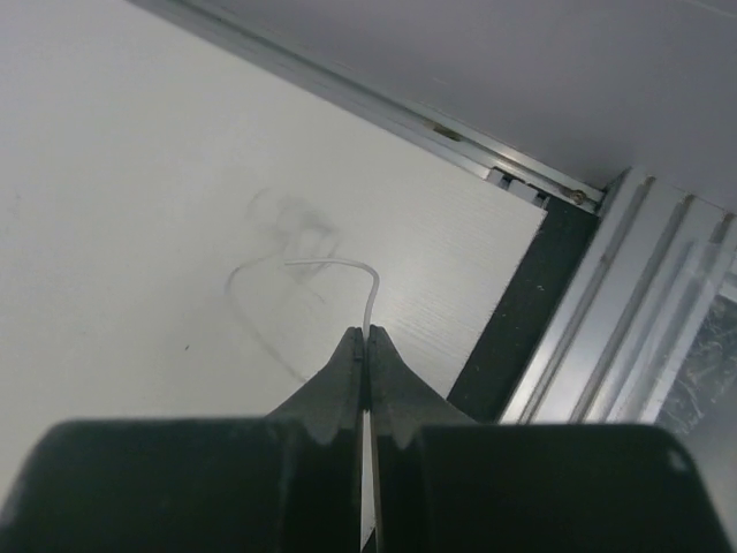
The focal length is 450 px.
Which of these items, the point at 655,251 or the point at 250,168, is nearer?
the point at 655,251

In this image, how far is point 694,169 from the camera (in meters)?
0.296

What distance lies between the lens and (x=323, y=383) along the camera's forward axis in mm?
96

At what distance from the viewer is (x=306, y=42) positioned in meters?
0.382

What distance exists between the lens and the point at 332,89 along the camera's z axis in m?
0.370

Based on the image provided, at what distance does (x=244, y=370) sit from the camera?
1.055 feet

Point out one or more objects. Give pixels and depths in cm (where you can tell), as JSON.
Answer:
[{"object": "single thin white strand", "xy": [346, 262]}, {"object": "metal frame rail", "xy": [380, 108], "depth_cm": 36.6}]

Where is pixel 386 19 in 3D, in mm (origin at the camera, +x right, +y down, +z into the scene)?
(12, -193, 326)

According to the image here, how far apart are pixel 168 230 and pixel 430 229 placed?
0.655ft

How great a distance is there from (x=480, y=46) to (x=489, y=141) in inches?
2.96

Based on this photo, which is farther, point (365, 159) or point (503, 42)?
point (365, 159)

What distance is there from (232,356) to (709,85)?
335 mm

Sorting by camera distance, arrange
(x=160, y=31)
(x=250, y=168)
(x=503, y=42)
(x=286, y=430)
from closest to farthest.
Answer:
(x=286, y=430) < (x=503, y=42) < (x=250, y=168) < (x=160, y=31)

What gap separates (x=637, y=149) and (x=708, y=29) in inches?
3.92

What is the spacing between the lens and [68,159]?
14.26 inches

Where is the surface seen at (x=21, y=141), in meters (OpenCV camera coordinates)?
(-0.289, -0.117, 0.368)

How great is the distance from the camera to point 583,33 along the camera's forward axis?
0.829ft

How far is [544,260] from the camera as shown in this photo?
1.061ft
